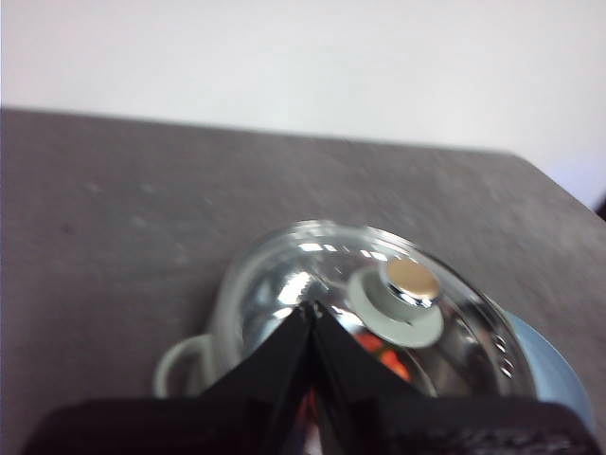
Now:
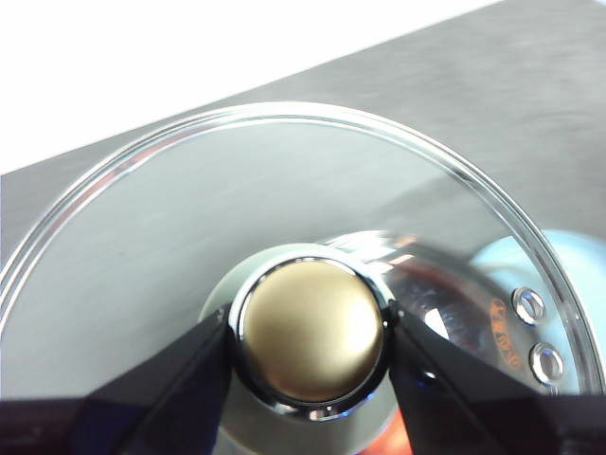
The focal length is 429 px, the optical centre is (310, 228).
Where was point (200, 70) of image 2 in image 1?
[213, 85]
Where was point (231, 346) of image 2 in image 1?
on the gripper
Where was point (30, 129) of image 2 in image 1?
[31, 67]
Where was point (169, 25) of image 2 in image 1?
[207, 35]
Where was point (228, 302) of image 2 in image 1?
moved
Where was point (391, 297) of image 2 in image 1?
moved
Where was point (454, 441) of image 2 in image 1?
on the gripper
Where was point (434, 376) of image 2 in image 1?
on the gripper
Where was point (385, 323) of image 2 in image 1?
on the gripper
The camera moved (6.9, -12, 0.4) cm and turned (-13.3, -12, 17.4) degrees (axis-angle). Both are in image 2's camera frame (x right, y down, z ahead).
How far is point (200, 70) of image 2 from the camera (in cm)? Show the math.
Same point in image 1: (213, 85)
Lens distortion: small
Corrected for the turn = (213, 85) rotated by (13.3, 12, -17.4) degrees = (242, -2)
Disparity in y = -2 − 70 = -72 px
Pixels from centre = -2 − 228 = -230 px
Depth = (focal length × move down − pixels from centre × move ahead) ÷ disparity = (429 × (-12) − (-230) × 0.4) ÷ (-72) = (-5148 − (-92)) ÷ (-72) = -5056 ÷ (-72) = 70.2 cm
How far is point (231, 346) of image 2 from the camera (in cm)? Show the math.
Same point in image 1: it moves with the camera, so can't triangulate
Depth by eye ≈ 11.5 cm
